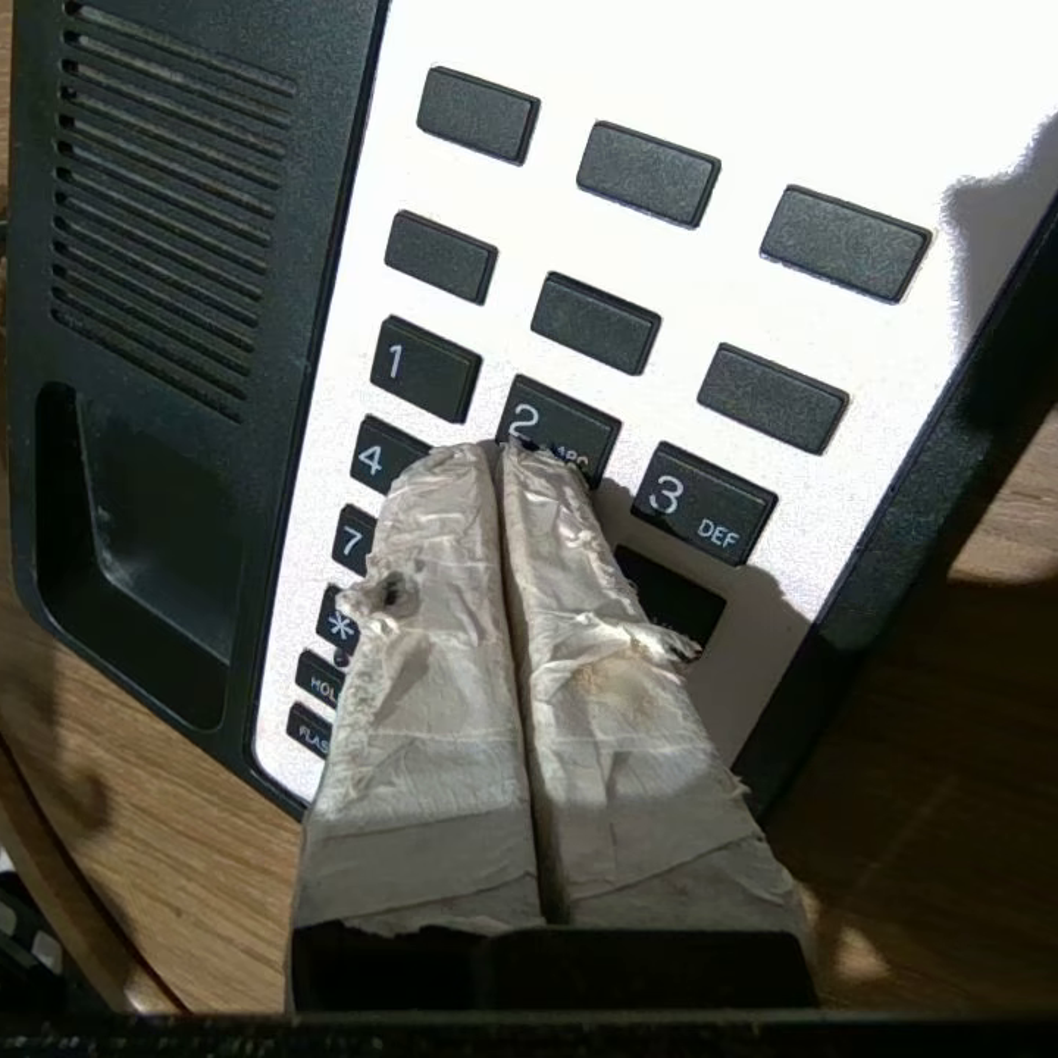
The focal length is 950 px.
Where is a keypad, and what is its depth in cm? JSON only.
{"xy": [553, 423], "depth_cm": 11.4}
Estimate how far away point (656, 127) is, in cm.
9.7
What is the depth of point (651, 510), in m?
0.112
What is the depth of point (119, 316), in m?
0.149
